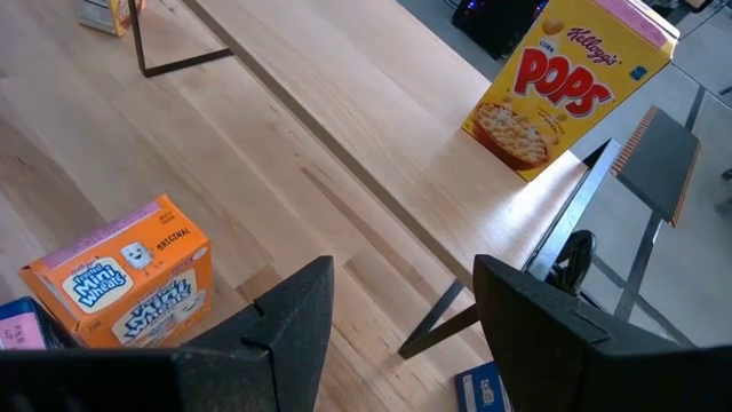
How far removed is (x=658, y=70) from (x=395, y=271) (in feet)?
0.876

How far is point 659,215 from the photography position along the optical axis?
224.2cm

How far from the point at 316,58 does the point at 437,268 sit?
0.246 metres

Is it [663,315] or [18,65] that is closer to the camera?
[18,65]

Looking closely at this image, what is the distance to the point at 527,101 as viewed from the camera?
0.853 ft

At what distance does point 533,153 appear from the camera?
280 mm

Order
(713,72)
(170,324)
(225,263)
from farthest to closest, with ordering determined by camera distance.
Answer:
(713,72) → (225,263) → (170,324)

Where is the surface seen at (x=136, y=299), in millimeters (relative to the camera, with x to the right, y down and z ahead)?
(-122, 47, 188)

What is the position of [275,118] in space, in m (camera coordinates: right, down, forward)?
(-0.117, -0.106, 0.440)

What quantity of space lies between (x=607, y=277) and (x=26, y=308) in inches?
82.85

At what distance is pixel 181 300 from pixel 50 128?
23.9 centimetres

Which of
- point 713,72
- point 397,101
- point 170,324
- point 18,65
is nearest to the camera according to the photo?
point 170,324

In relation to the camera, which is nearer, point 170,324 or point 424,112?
point 170,324

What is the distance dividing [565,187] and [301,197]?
252mm

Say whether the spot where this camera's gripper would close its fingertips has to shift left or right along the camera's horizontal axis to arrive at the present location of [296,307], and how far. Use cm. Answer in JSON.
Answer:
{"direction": "left", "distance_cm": 2.6}

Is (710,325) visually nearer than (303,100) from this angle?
No

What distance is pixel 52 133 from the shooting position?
335 mm

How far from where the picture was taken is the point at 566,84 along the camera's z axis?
0.239 m

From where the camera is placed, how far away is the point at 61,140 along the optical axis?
0.334m

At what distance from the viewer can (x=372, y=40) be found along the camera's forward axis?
12.93 inches

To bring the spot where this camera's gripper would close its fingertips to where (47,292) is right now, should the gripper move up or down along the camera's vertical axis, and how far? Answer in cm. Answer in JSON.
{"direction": "down", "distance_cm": 2.0}

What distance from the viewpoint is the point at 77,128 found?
1.132ft

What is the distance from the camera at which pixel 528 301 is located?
75 millimetres

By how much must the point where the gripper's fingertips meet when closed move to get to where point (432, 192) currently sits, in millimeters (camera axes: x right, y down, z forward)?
(30, -29, 144)

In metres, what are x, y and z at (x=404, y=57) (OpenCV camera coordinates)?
(0.028, -0.134, 0.331)

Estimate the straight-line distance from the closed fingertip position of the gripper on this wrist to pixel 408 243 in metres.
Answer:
0.304

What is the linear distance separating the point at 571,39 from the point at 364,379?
296 millimetres
